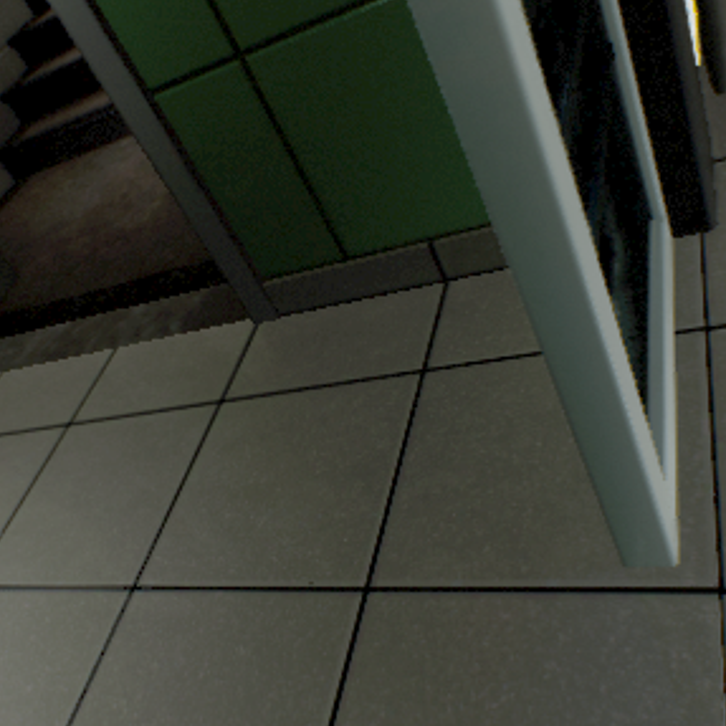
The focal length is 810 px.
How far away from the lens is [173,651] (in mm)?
1343

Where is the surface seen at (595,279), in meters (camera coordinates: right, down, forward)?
(0.23, -0.08, 0.87)

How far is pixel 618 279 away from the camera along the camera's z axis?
119cm

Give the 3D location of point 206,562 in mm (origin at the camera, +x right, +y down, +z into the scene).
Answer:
(-298, 376, 1472)

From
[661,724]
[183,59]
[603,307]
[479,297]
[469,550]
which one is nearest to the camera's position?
[603,307]

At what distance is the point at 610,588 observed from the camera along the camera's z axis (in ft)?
3.71

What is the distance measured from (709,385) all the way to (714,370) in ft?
0.11

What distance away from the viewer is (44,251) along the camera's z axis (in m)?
3.15

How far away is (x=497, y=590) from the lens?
3.92 feet

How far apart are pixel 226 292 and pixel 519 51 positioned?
1611 mm

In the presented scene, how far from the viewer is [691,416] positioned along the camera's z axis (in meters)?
1.30

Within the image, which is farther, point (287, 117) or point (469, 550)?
point (287, 117)

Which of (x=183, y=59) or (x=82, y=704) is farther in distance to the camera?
(x=183, y=59)

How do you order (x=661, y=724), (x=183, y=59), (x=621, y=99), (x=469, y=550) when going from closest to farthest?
1. (x=661, y=724)
2. (x=469, y=550)
3. (x=621, y=99)
4. (x=183, y=59)

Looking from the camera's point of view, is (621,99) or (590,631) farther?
(621,99)

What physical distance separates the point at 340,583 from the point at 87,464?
857 mm

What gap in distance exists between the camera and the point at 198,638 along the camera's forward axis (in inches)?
52.9

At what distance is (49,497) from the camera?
1.85 m

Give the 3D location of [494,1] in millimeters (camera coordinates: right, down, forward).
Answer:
(98, -282, 669)

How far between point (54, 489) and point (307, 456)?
702 millimetres

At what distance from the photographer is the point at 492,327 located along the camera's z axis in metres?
1.65

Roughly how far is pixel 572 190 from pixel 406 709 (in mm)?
716

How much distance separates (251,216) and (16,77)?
3.19 m
